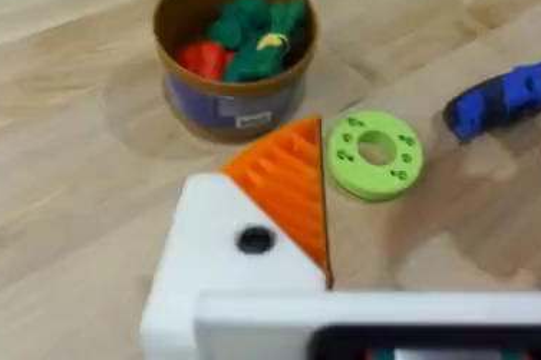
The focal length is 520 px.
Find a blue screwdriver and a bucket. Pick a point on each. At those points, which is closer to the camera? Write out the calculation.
Blue screwdriver: at (518, 93), depth ~ 52.1 cm
Bucket: at (228, 111), depth ~ 42.9 cm
Compare the depths: 42.9 < 52.1
Answer: bucket
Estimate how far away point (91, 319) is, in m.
0.382
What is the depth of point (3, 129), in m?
0.457
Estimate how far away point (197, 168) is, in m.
0.463
